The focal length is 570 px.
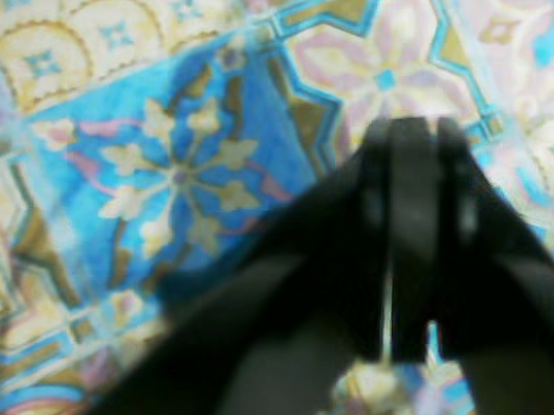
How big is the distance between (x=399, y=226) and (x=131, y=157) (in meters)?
0.162

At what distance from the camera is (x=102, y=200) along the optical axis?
0.235 metres

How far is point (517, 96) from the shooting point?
230mm

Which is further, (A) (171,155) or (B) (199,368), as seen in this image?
(A) (171,155)

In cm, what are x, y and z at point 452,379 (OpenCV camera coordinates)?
(7.1, 7.0, 22.1)

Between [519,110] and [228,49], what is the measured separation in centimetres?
12.4

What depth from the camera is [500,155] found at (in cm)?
22.8

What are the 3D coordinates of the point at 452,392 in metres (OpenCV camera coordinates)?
(0.070, 0.075, 0.221)

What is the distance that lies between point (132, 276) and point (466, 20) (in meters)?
0.170

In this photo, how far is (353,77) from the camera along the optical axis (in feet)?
0.767

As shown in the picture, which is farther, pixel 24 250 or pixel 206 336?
pixel 24 250

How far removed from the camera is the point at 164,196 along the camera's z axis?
234mm

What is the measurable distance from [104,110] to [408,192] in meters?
0.171

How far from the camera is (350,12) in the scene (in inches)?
9.28

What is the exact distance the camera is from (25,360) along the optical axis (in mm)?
232

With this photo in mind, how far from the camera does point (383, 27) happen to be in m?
0.235

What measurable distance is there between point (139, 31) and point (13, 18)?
0.149 ft

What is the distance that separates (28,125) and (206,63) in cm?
6.9

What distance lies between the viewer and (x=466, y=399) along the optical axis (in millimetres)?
220

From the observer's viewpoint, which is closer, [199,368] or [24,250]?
[199,368]

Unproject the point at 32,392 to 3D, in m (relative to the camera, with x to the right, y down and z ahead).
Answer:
(-0.084, 0.066, 0.231)
